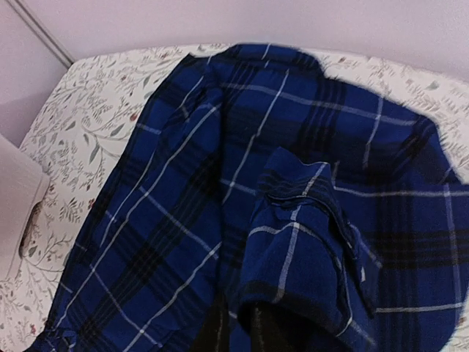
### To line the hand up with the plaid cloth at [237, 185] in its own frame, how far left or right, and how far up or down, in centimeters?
0.1 to the right; 3.8 down

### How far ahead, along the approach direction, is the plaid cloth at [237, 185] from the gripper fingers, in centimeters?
17.8

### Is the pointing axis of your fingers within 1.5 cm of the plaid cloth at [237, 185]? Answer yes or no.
No.

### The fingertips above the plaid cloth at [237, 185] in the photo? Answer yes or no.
No.

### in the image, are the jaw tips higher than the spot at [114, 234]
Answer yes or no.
No.

